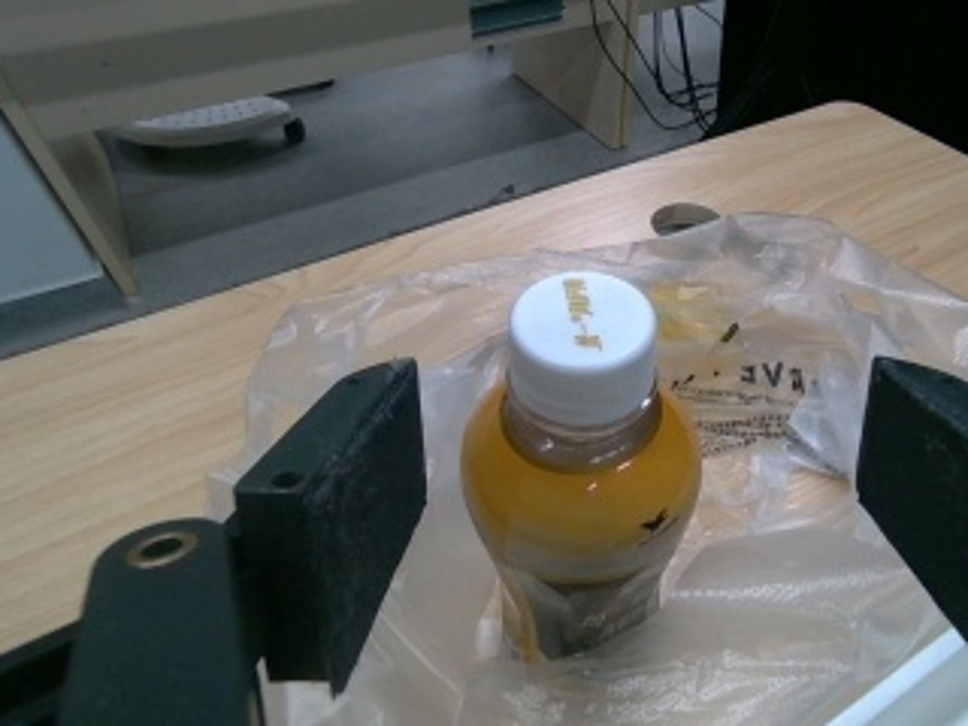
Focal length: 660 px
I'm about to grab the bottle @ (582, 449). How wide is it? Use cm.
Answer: roughly 5.4 cm
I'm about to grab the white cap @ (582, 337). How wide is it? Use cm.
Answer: roughly 2.7 cm
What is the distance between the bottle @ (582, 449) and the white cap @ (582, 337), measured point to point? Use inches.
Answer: roughly 1.0 in
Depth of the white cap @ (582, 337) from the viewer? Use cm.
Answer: roughly 12.7 cm
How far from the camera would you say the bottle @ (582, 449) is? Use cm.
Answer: roughly 13.7 cm
